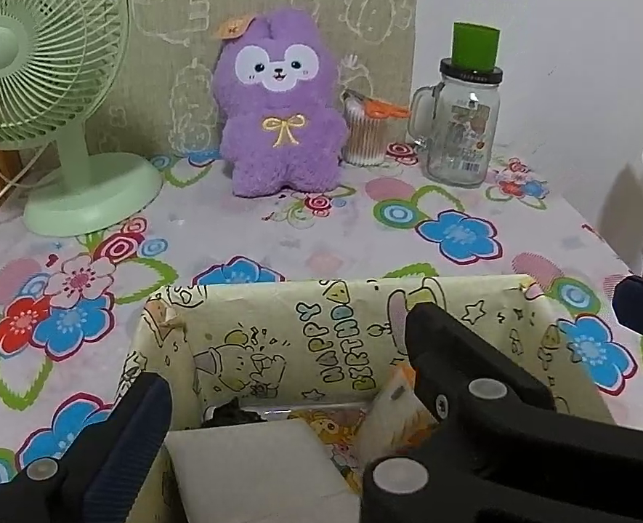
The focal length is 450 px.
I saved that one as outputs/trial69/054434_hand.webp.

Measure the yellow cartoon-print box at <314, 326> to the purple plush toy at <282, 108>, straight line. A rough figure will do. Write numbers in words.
Thirty centimetres.
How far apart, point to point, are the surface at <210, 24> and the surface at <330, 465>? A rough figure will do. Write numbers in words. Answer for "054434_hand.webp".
Fifty-two centimetres.
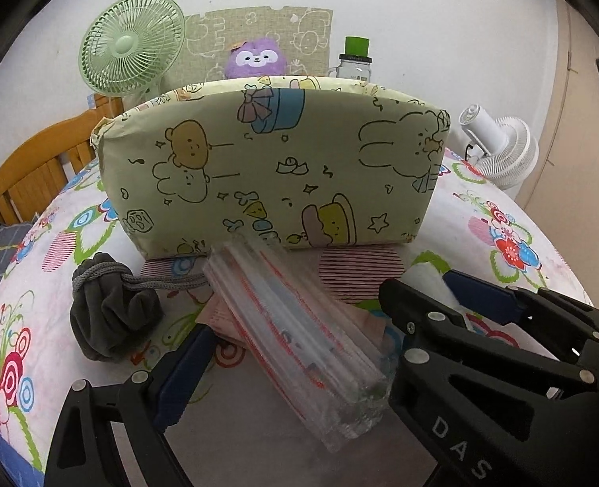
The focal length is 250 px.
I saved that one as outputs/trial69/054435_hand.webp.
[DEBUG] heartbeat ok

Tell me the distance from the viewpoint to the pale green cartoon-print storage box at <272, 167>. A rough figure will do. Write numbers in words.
Twelve centimetres.
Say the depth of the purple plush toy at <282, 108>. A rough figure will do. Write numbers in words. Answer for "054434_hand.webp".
Forty-five centimetres.
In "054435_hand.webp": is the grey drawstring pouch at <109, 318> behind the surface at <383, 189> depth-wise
Nope.
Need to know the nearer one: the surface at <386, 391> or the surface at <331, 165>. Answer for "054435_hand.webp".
The surface at <386, 391>.
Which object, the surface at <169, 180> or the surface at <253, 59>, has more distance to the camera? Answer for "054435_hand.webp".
The surface at <253, 59>.
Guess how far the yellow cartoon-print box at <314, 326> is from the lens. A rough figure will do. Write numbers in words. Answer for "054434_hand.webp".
Twenty-two centimetres.
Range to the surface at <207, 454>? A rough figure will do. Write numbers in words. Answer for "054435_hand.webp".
Seven centimetres.
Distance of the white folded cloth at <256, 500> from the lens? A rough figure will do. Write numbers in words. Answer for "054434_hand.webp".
Fifteen centimetres.
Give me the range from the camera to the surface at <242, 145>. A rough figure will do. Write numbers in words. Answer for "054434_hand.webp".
Forty-six centimetres.
